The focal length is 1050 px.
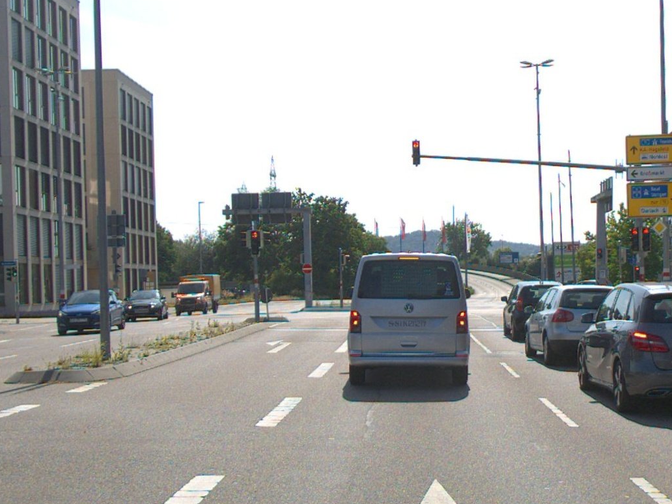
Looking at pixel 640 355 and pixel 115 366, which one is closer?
pixel 640 355

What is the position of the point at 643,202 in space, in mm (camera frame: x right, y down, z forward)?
(11065, -1693, 37152)

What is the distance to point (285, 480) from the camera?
27.0ft

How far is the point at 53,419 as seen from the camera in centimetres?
1229

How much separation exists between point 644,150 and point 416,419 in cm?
2763

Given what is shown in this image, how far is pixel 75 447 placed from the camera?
33.0 ft

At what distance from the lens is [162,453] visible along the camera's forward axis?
9.68 meters

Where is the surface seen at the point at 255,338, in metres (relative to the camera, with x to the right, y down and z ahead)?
(-2.27, 2.33, 30.08)

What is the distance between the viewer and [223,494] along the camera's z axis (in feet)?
25.2

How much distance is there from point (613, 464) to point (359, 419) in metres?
3.96

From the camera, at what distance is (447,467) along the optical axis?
29.1ft

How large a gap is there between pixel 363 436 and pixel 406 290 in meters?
5.19

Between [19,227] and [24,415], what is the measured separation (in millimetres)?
71664

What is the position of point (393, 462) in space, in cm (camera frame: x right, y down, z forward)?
(50, 174, 907)

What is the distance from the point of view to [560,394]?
575 inches

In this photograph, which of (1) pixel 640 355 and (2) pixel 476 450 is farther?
(1) pixel 640 355

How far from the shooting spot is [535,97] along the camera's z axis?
6444cm

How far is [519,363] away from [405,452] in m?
10.6

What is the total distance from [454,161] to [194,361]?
61.0ft

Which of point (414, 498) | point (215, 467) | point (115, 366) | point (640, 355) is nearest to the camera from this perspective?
point (414, 498)

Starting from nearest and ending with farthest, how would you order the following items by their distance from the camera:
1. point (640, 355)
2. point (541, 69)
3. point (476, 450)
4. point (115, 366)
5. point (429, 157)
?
point (476, 450) → point (640, 355) → point (115, 366) → point (429, 157) → point (541, 69)

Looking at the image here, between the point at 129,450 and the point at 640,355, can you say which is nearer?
the point at 129,450

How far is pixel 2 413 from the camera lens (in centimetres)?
1287
